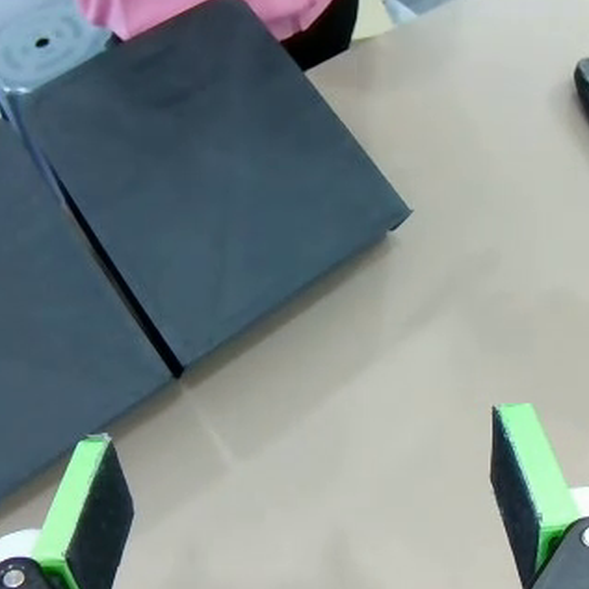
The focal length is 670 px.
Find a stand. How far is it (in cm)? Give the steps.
Location: (205, 166)
Edges: (98, 240), (317, 93)
Size in the image = √((317 - 98)² + (240 - 93)²) = 264 px
Actual size ≈ 21.2 cm
Distance = focal length × actual size / size in the image = 670 × 21.2 / 264 = 53.8 cm
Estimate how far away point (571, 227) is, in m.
0.59
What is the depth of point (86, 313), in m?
0.46
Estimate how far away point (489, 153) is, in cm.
62.9
